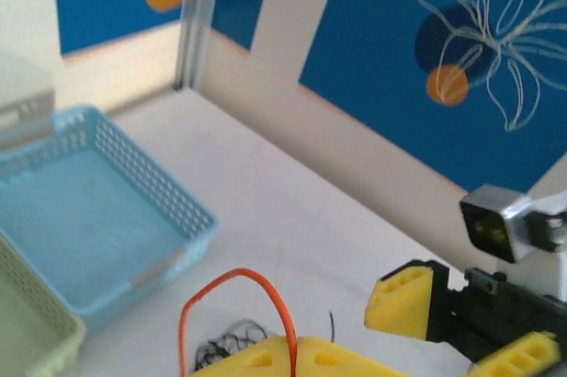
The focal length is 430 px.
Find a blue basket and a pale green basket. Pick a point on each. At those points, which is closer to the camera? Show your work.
Blue basket: pixel (93, 214), depth: about 60.9 cm
Pale green basket: pixel (8, 336), depth: about 47.0 cm
Compare the depths: 47.0 < 60.9
Closer: pale green basket
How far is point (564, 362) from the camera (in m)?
0.211
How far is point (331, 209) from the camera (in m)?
0.765
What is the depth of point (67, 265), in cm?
54.5
